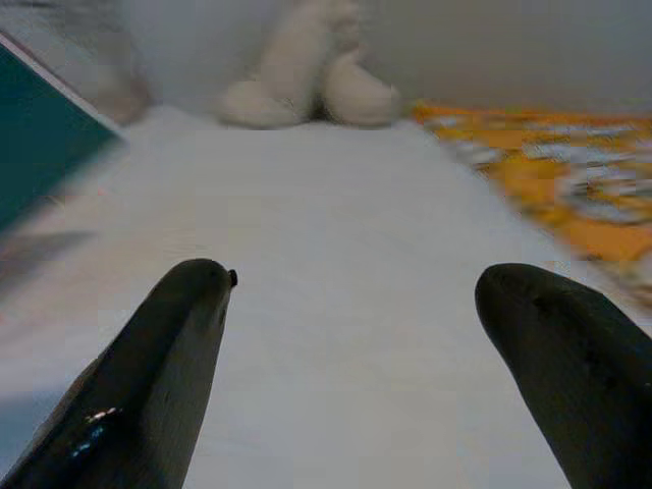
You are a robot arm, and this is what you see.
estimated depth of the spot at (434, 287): 16.8 inches.
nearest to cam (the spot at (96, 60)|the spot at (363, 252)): The spot at (363, 252).
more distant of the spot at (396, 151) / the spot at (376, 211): The spot at (396, 151).
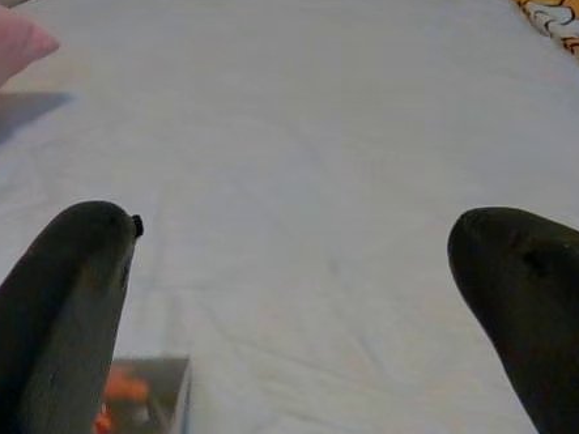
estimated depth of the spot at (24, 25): 17.3 inches.
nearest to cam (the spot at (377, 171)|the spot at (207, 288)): The spot at (207, 288).
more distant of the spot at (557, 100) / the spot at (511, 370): The spot at (557, 100).
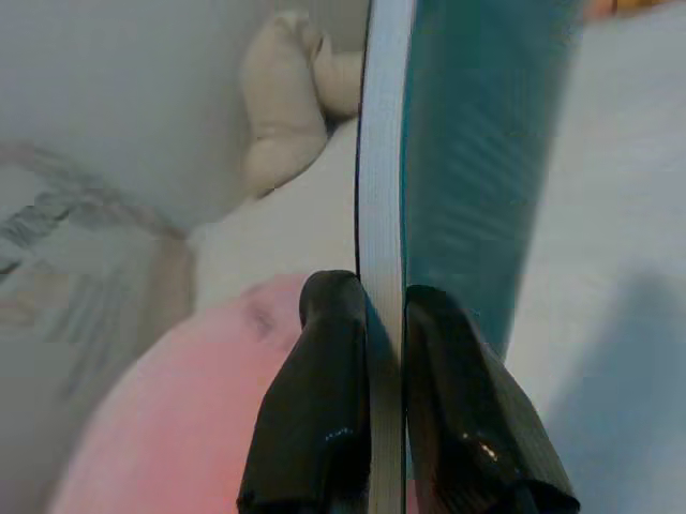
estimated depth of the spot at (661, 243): 12.4 inches.
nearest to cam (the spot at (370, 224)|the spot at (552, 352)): The spot at (370, 224).
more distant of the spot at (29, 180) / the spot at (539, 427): The spot at (29, 180).
